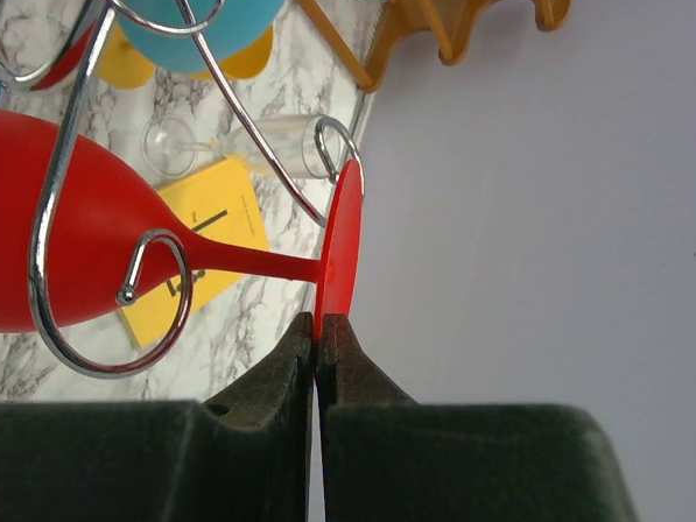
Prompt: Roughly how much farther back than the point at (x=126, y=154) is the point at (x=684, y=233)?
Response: About 0.072 metres

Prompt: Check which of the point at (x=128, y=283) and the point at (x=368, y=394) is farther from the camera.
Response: The point at (x=128, y=283)

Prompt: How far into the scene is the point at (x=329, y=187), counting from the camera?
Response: About 0.754 metres

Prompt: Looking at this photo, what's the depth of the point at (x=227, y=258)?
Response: About 0.150 metres

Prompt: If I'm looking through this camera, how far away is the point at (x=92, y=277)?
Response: About 0.140 metres

